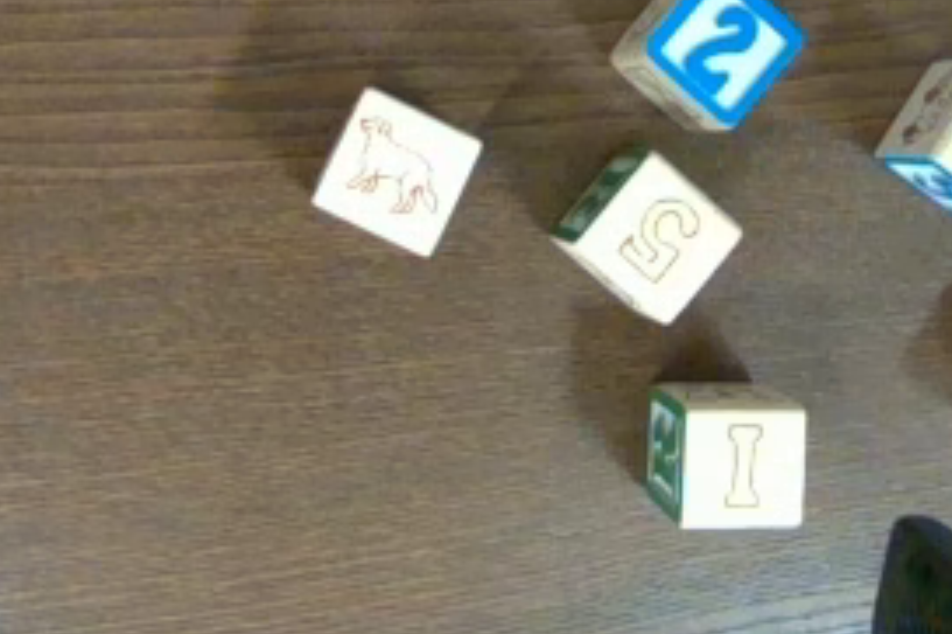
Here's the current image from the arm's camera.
**Question:** Set the gripper width for the pale cube seen at (x=722, y=425): how wide is it? A rough figure will do. Spell it out.
**Answer:** thirty-seven millimetres

**Question:** Depth of the numbered cube seen at (x=642, y=229) from the viewer? A rough figure will do. Spell it out.
**Answer:** two hundred seventy millimetres

**Question:** Grasp planning: width of the numbered cube seen at (x=642, y=229)? A rough figure will do. Spell it out.
**Answer:** thirty-six millimetres

**Question:** Work out how far the pale cube seen at (x=722, y=425) is from the camera's viewpoint. A rough figure will do. Spell it out.
**Answer:** two hundred seventy-four millimetres

